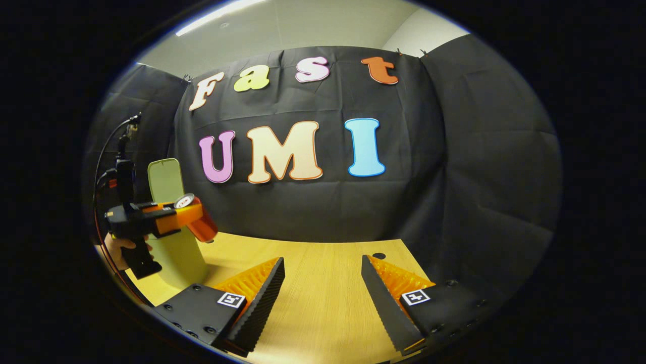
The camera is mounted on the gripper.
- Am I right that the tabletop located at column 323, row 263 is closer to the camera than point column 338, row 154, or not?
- Yes
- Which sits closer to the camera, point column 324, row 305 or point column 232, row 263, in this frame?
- Point column 324, row 305
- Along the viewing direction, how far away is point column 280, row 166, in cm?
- Roughly 74.9 cm
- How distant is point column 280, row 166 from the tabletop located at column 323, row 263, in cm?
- Roughly 53.1 cm
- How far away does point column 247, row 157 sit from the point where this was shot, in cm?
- Roughly 75.6 cm
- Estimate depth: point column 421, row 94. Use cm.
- Roughly 63.8 cm
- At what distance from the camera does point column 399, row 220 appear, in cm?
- Roughly 74.5 cm
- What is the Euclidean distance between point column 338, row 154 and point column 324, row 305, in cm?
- Roughly 67.6 cm
